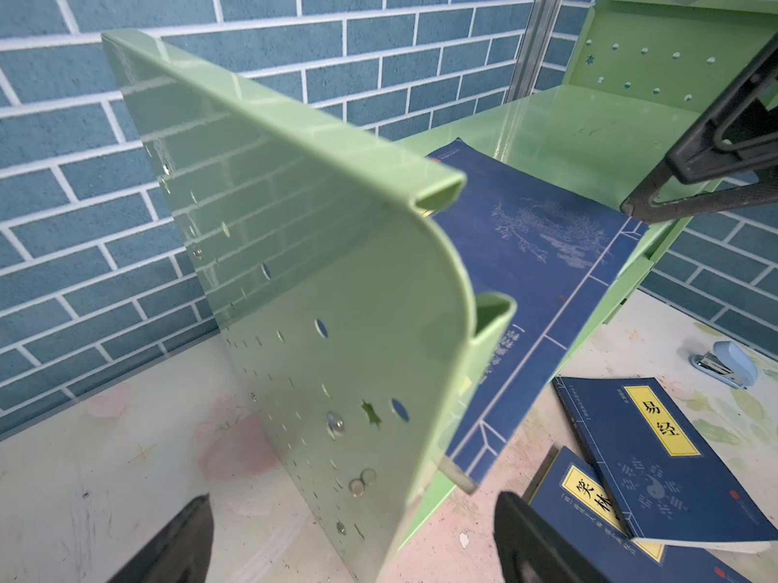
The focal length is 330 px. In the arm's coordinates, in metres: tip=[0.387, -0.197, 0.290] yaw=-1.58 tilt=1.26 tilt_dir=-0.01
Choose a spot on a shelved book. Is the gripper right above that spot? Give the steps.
Shelved book: pixel (528, 282)
Spot straight below the gripper: below the picture
Gap right in the picture ≈ 0.082 m
Gap up in the picture ≈ 0.085 m
Picture right, in the arm's axes = (cos(yaw), sin(yaw)) = (cos(-1.58), sin(-1.58)) = (-0.009, -1.000)
Picture up, in the arm's axes = (-sin(yaw), cos(yaw)) = (1.000, -0.009)
Move = gap right · picture right + gap up · picture up = 0.082 · (-0.009, -1.000) + 0.085 · (1.000, -0.009) = (0.084, -0.083) m
New position = tip + move = (0.387, -0.197) + (0.084, -0.083) = (0.471, -0.280) m
Length of the move = √(0.084² + (-0.083)²) = 0.118 m
Lined up (within 0.02 m)? 0.118 ≥ 0.02, so no
